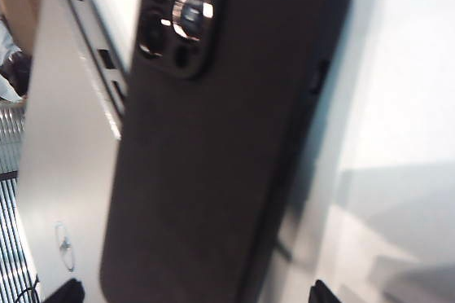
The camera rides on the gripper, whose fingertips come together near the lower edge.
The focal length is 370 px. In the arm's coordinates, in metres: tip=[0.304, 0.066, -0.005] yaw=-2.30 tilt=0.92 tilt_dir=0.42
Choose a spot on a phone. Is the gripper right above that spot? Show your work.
Phone: at (239, 30)
Spot straight below the gripper: (305, 247)
Offset right in the picture ≈ -0.017 m
Offset up in the picture ≈ 0.068 m
Picture right, in the arm's axes = (cos(yaw), sin(yaw)) = (cos(-2.30), sin(-2.30)) = (-0.666, -0.746)
Picture up, in the arm's axes = (-sin(yaw), cos(yaw)) = (0.746, -0.666)
Move = offset right * picture right + offset up * picture up = -0.017 * (-0.666, -0.746) + 0.068 * (0.746, -0.666) = (0.062, -0.033) m
Target = tip + move = (0.304, 0.066) + (0.062, -0.033) = (0.366, 0.033) m
Distance to move = sqrt(0.062^2 + (-0.033)^2) = 0.070 m
Lined up (within 0.02 m)? 0.070 >= 0.02, so no
